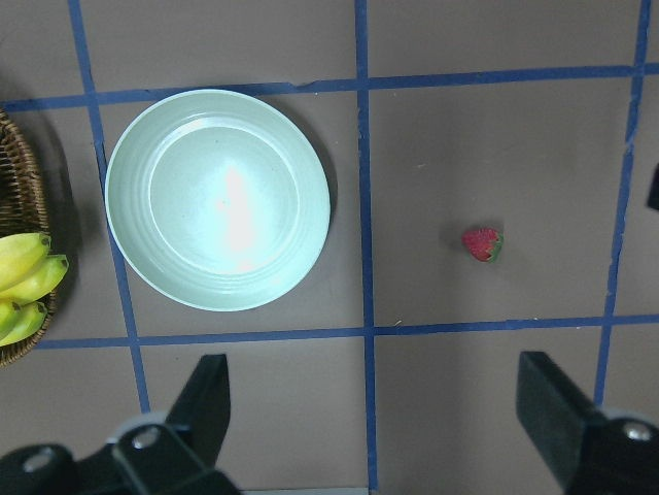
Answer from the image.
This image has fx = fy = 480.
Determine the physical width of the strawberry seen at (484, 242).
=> 0.037 m
